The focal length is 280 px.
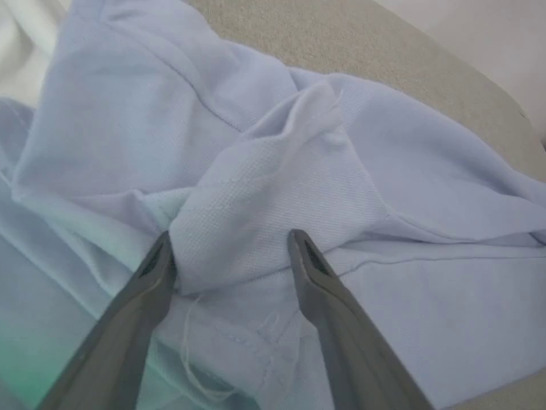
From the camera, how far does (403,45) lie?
0.314 m

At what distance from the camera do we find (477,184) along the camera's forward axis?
0.760 ft

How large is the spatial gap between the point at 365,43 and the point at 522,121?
1.131 ft

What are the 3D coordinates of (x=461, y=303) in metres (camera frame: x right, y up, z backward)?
(0.121, -0.063, -0.191)

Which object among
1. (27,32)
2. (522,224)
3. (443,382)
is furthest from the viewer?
(522,224)

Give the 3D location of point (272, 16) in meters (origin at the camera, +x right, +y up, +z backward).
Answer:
(0.000, 0.143, -0.208)

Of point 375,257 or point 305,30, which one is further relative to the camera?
point 305,30

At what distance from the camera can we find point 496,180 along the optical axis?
0.237 meters

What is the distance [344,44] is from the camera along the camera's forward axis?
0.244 meters

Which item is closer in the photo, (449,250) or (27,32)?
(27,32)

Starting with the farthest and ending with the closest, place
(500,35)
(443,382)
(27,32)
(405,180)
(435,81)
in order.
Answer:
1. (500,35)
2. (435,81)
3. (405,180)
4. (443,382)
5. (27,32)

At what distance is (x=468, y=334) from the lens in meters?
0.183

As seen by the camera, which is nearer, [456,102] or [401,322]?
[401,322]

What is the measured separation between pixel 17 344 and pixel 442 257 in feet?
0.750

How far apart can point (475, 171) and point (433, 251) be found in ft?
0.267

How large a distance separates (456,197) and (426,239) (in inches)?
2.02

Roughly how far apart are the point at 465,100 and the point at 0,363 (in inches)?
17.22

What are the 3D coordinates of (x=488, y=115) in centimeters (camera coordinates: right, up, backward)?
(26.1, 10.9, -35.5)

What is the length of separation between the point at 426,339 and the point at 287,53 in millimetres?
202

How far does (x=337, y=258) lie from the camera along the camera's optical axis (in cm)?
14.8

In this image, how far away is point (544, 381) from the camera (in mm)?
233

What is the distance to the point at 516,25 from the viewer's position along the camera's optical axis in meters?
0.537

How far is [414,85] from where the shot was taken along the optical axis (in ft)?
0.908
